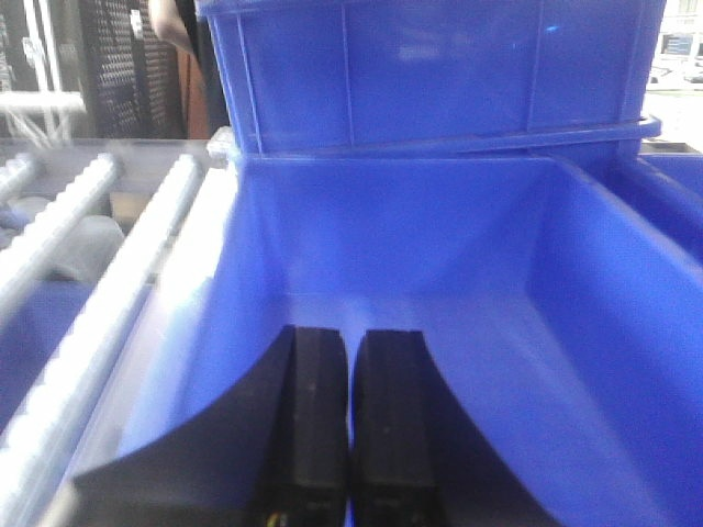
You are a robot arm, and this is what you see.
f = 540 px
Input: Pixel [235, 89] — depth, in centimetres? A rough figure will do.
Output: Depth: 55 centimetres.
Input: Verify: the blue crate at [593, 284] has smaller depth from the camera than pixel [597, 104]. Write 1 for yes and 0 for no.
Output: 1
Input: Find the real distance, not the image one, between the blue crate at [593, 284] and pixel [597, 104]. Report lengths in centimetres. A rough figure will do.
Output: About 21 centimetres, straight-line.
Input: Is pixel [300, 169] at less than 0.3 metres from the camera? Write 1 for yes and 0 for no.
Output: 0
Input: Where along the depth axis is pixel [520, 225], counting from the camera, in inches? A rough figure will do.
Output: 24 inches from the camera.
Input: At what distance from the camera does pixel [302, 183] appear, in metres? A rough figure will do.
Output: About 0.57 metres from the camera.
